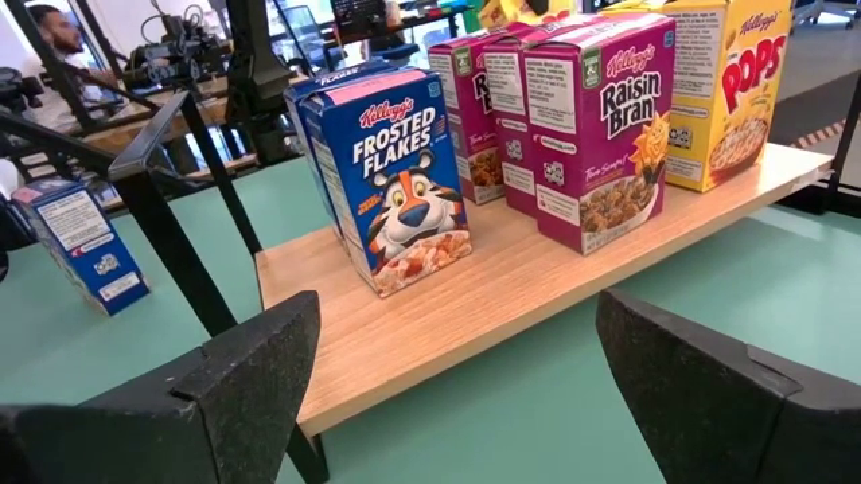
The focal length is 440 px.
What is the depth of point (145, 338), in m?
0.368
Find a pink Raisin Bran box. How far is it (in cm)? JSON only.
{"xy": [599, 69], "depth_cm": 21.5}
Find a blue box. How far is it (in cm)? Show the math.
Pixel: (73, 229)
Endpoints: (40, 182), (126, 305)
Apparent size = √((126 - 40)² + (305 - 182)²) = 150 px
Real size ≈ 14.1 cm
Distance = focal length × real size / apparent size = 440 × 14.1 / 150 = 41.4 cm
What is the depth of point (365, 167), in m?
0.238
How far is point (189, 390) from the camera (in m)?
0.060
